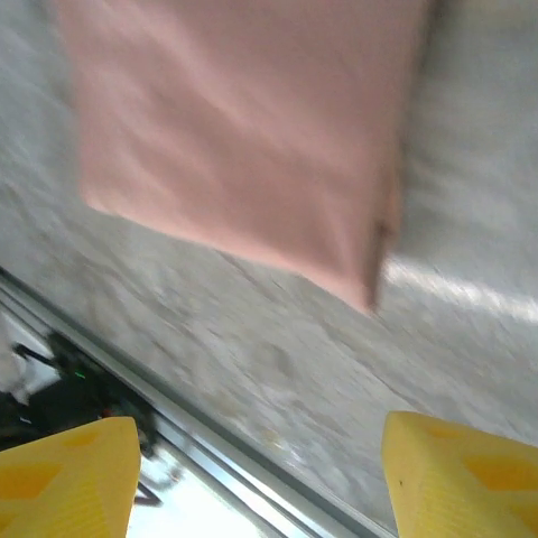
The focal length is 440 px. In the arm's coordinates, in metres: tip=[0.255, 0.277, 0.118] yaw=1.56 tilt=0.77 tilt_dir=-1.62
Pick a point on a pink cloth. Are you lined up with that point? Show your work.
Pink cloth: at (240, 120)
Going straight down, the gripper lands at: (451, 281)
Offset right in the image ~ -0.075 m
Offset up in the image ~ 0.055 m
Image right, in the arm's axes = (cos(yaw), sin(yaw)) = (cos(1.56), sin(1.56)) = (0.011, 1.000)
Image up, in the arm's axes = (-sin(yaw), cos(yaw)) = (-1.000, 0.011)
Move = offset right * image right + offset up * image up = -0.075 * (0.011, 1.000) + 0.055 * (-1.000, 0.011) = (-0.056, -0.074) m
Target = tip + move = (0.255, 0.277) + (-0.056, -0.074) = (0.199, 0.203) m
Length of the move = sqrt((-0.056)**2 + (-0.074)**2) = 0.093 m
Lined up (within 0.02 m)? 0.093 >= 0.02, so no
